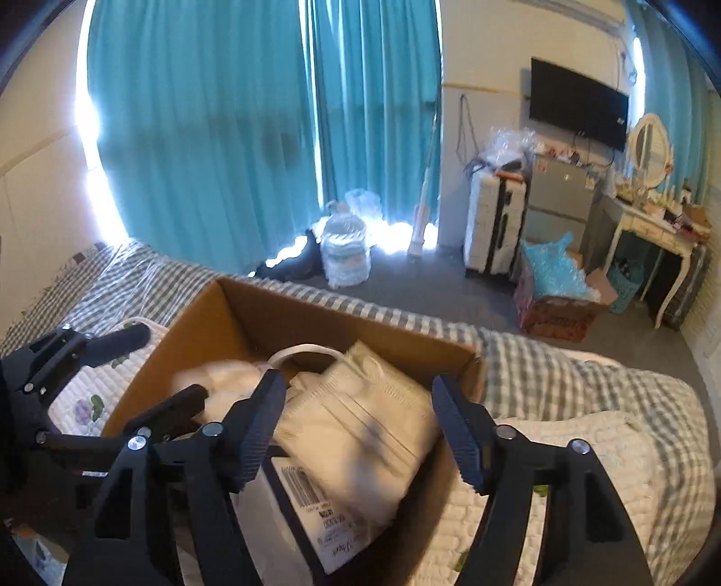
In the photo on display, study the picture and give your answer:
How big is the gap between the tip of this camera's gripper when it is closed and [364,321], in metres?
0.059

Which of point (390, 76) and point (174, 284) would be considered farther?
point (390, 76)

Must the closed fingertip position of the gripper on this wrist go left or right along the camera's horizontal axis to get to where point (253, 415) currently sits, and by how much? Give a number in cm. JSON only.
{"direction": "left", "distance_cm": 3.5}

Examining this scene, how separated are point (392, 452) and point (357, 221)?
1.391m

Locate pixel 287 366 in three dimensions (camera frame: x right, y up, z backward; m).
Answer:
(-0.073, -0.065, -0.273)

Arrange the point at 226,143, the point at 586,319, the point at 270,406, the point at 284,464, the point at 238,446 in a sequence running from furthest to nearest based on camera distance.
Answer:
the point at 226,143
the point at 586,319
the point at 284,464
the point at 270,406
the point at 238,446

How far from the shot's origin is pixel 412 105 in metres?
1.485

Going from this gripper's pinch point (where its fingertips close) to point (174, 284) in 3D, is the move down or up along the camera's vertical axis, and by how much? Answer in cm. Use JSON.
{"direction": "up", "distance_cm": 7.1}

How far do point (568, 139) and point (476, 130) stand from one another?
0.624 m

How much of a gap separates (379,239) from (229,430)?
75.67 inches

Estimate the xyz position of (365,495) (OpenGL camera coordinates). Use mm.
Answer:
(3, -101, -121)

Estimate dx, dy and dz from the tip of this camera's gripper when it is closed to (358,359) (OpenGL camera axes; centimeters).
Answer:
(-0.1, 0.0, -5.2)

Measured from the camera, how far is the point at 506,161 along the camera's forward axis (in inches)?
45.93

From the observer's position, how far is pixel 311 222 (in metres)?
2.013

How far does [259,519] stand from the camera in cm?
9.0

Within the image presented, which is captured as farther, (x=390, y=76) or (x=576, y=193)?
(x=390, y=76)

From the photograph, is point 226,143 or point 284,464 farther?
point 226,143

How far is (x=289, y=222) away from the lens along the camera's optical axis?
1.776 metres

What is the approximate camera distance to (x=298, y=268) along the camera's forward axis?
1.642 meters

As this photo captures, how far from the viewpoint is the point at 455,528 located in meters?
0.164

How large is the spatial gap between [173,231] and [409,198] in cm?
153.8

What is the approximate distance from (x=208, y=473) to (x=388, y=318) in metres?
0.306

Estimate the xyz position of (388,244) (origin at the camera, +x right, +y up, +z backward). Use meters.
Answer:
(0.207, 0.420, -1.945)

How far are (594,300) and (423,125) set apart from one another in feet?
4.850

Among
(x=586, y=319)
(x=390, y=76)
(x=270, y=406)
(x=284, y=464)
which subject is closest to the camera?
(x=270, y=406)

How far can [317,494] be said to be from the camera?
11.3 centimetres

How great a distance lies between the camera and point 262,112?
123.6 cm
